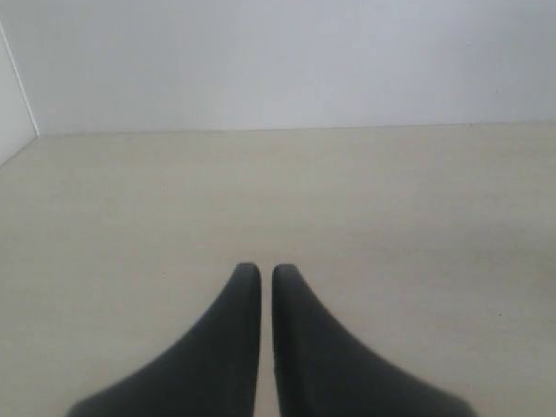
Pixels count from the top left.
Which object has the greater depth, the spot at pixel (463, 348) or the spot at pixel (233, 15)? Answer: the spot at pixel (233, 15)
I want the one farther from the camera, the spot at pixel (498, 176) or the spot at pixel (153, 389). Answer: the spot at pixel (498, 176)
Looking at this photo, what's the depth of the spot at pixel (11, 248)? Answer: roughly 492 mm
